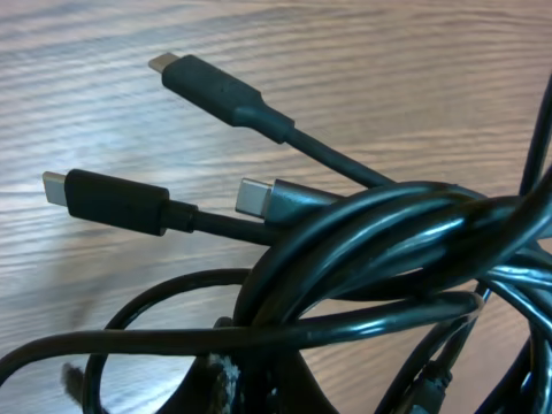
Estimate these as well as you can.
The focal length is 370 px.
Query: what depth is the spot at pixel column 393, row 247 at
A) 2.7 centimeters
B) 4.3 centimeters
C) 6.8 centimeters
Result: C
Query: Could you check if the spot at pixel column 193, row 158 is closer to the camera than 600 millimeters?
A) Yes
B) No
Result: A
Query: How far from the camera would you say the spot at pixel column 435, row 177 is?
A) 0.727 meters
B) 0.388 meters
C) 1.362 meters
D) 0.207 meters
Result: B
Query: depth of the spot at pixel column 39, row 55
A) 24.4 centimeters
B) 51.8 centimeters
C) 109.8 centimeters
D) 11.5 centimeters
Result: A
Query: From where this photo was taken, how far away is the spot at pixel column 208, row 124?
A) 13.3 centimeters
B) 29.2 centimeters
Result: B
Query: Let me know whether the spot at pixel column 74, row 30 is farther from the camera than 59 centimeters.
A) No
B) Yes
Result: A
